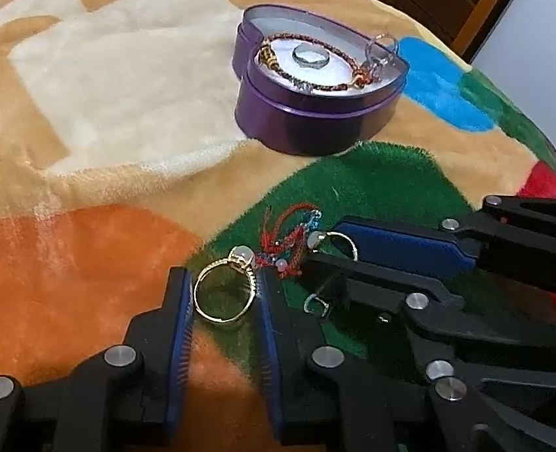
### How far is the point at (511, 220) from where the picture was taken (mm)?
roughly 148 mm

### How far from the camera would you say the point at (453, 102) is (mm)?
roughly 255 mm

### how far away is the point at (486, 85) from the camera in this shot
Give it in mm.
roughly 313 mm

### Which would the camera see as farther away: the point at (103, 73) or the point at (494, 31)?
the point at (494, 31)

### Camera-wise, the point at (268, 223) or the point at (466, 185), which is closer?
the point at (268, 223)

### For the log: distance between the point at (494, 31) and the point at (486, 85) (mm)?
roughly 979 mm

